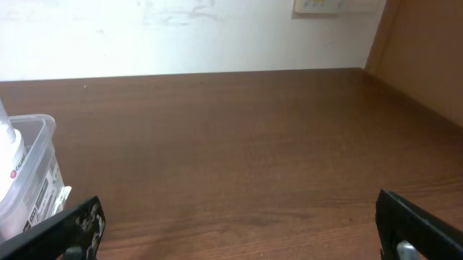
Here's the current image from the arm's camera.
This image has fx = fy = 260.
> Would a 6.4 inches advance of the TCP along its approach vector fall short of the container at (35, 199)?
no
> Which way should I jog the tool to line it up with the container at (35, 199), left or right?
left
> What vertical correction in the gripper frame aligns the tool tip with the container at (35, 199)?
down by 3.3 inches
